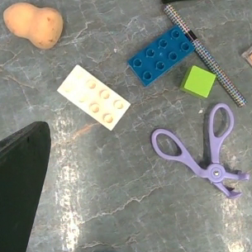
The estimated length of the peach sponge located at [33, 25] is 6cm.
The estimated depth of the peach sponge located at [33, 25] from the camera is 32cm.
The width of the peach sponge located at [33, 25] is 3cm.
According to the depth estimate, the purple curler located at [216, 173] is 34cm from the camera.
